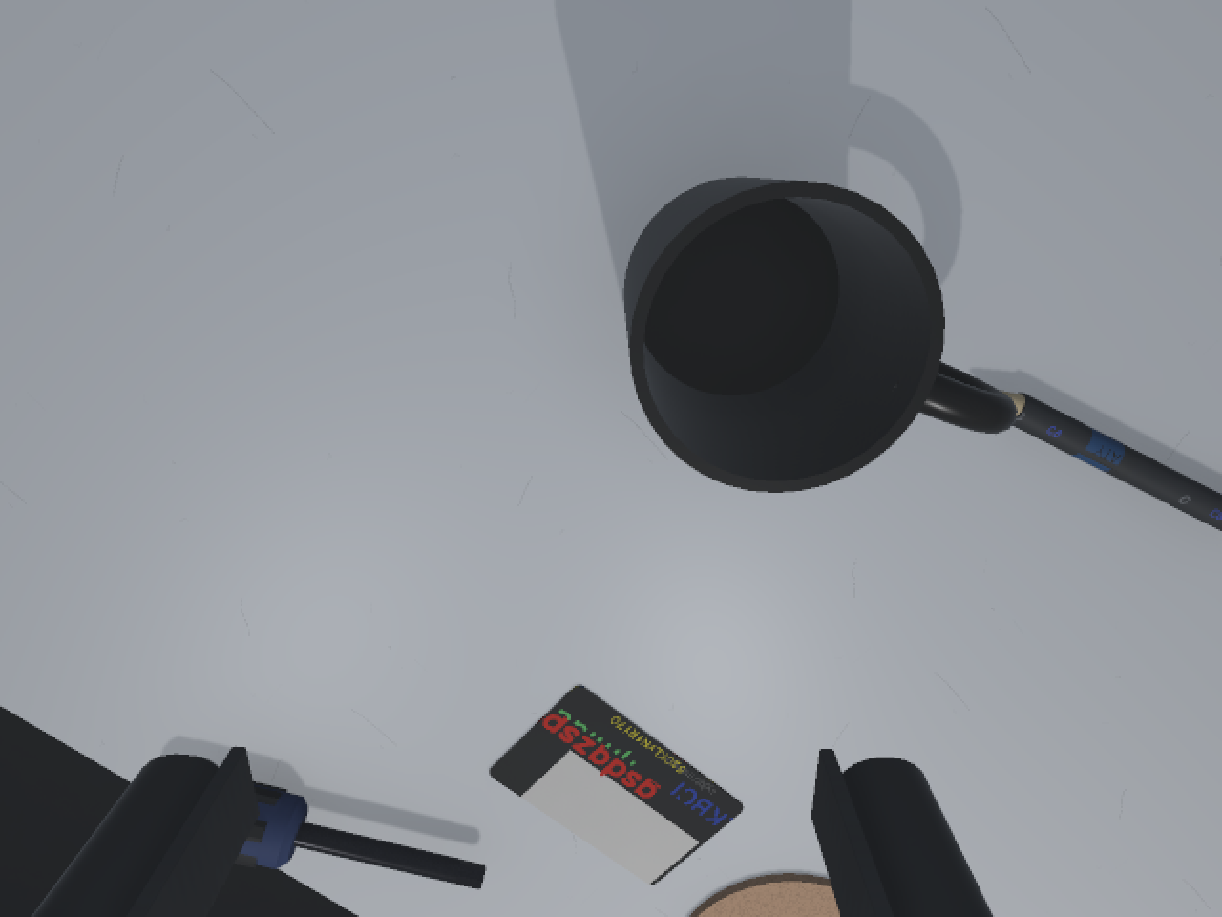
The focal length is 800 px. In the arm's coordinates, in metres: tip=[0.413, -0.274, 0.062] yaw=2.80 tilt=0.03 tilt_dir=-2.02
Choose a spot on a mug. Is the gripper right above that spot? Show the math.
Mug: pixel (789, 335)
Where the gripper would land: (577, 423)
Offset right in the image: about 0.065 m
Offset up in the image: about 0.029 m
Image right, in the arm's axes = (cos(yaw), sin(yaw)) = (cos(2.80), sin(2.80)) = (-0.942, 0.335)
Image up, in the arm's axes = (-sin(yaw), cos(yaw)) = (-0.335, -0.942)
Move = offset right * image right + offset up * image up = 0.065 * (-0.942, 0.335) + 0.029 * (-0.335, -0.942) = (-0.071, -0.006) m
New position = tip + move = (0.413, -0.274) + (-0.071, -0.006) = (0.342, -0.280) m
Distance to move = sqrt((-0.071)^2 + (-0.006)^2) = 0.071 m
Lined up (within 0.02 m)? 0.071 >= 0.02, so no
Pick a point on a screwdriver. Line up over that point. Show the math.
Screwdriver: pixel (293, 830)
Where the gripper would land: (577, 423)
Offset right in the image: about -0.102 m
Offset up in the image: about -0.148 m
Image right, in the arm's axes = (cos(yaw), sin(yaw)) = (cos(2.80), sin(2.80)) = (-0.942, 0.335)
Image up, in the arm's axes = (-sin(yaw), cos(yaw)) = (-0.335, -0.942)
Move = offset right * image right + offset up * image up = -0.102 * (-0.942, 0.335) + (-0.148) * (-0.335, -0.942) = (0.146, 0.105) m
New position = tip + move = (0.413, -0.274) + (0.146, 0.105) = (0.559, -0.169) m
Distance to move = sqrt(0.146^2 + 0.105^2) = 0.180 m
Lined up to begin with (within 0.02 m)? 0.180 >= 0.02, so no
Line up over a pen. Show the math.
Pen: pixel (1116, 459)
Where the gripper would land: (577, 423)
Offset right in the image: about 0.169 m
Offset up in the image: about -0.008 m
Image right, in the arm's axes = (cos(yaw), sin(yaw)) = (cos(2.80), sin(2.80)) = (-0.942, 0.335)
Image up, in the arm's axes = (-sin(yaw), cos(yaw)) = (-0.335, -0.942)
Move = offset right * image right + offset up * image up = 0.169 * (-0.942, 0.335) + (-0.008) * (-0.335, -0.942) = (-0.157, 0.064) m
New position = tip + move = (0.413, -0.274) + (-0.157, 0.064) = (0.256, -0.210) m
Distance to move = sqrt((-0.157)^2 + 0.064^2) = 0.170 m
Lined up to begin with (within 0.02 m)? 0.170 >= 0.02, so no
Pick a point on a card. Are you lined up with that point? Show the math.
Card: pixel (615, 786)
Where the gripper would land: (577, 423)
Offset right in the image: about 0.013 m
Offset up in the image: about -0.145 m
Image right, in the arm's axes = (cos(yaw), sin(yaw)) = (cos(2.80), sin(2.80)) = (-0.942, 0.335)
Image up, in the arm's axes = (-sin(yaw), cos(yaw)) = (-0.335, -0.942)
Move = offset right * image right + offset up * image up = 0.013 * (-0.942, 0.335) + (-0.145) * (-0.335, -0.942) = (0.036, 0.141) m
New position = tip + move = (0.413, -0.274) + (0.036, 0.141) = (0.449, -0.133) m
Distance to move = sqrt(0.036^2 + 0.141^2) = 0.146 m
Lined up (within 0.02 m)? 0.146 >= 0.02, so no
